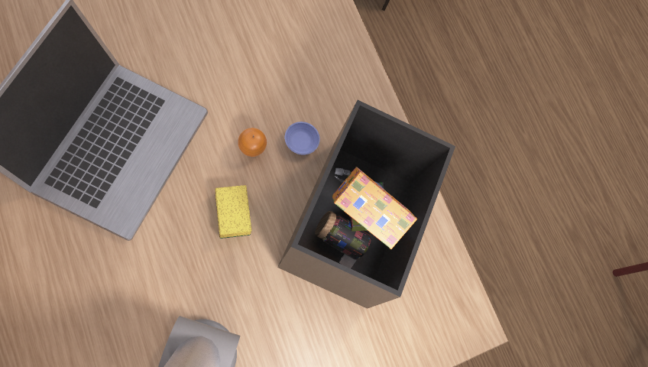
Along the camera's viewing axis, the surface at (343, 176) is 1.2 meters out.
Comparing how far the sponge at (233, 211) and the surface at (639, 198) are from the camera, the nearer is the sponge at (233, 211).
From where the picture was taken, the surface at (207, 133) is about 1.2 meters away.
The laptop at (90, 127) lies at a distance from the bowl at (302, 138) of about 0.4 meters.
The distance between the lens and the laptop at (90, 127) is 1.1 meters.
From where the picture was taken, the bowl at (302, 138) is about 1.2 meters away.
